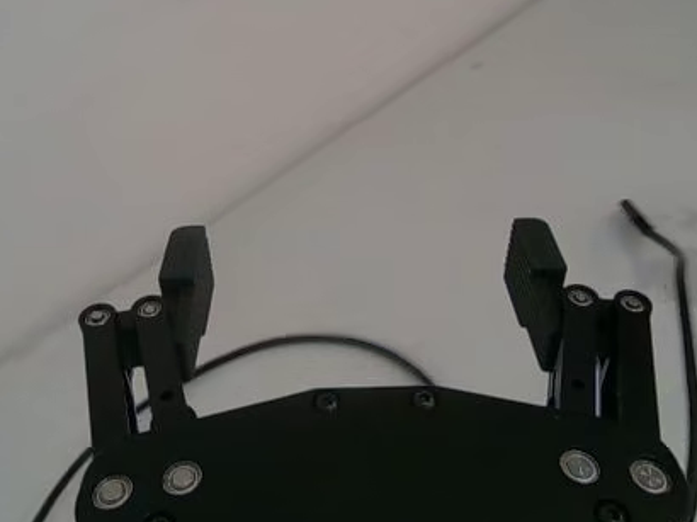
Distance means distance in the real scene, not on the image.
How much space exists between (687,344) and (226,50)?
377 millimetres

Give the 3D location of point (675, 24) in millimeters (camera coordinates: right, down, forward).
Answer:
(315, -227, 624)

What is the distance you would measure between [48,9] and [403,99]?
34.1cm

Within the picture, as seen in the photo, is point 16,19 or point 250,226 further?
point 250,226

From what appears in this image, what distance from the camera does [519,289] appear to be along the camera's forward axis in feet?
0.547

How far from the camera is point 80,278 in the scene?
18.82 inches

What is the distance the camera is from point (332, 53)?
589 mm

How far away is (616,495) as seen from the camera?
0.335ft

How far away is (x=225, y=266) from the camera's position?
50.3 centimetres

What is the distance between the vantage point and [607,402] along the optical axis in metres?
0.137

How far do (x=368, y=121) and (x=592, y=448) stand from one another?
1.785ft

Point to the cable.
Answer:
(689, 347)

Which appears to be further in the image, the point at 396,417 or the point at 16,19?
the point at 16,19

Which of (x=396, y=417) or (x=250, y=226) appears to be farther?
(x=250, y=226)

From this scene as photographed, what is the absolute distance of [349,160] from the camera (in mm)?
579

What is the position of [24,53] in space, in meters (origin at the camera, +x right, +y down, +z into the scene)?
(-0.205, -0.131, 0.409)

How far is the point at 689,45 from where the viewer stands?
1.932 ft
